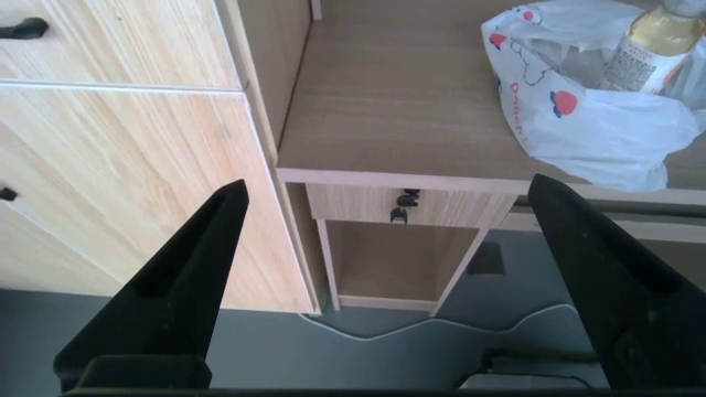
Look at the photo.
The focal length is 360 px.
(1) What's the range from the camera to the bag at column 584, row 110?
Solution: Around 38.4 centimetres.
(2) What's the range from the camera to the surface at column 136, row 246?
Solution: Around 69.5 centimetres.
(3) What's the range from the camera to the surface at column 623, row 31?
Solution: Around 51.1 centimetres.
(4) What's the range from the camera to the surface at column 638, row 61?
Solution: Around 40.1 centimetres.
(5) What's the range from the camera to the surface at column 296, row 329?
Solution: Around 104.4 centimetres.
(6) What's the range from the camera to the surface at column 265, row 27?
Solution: Around 38.9 centimetres.
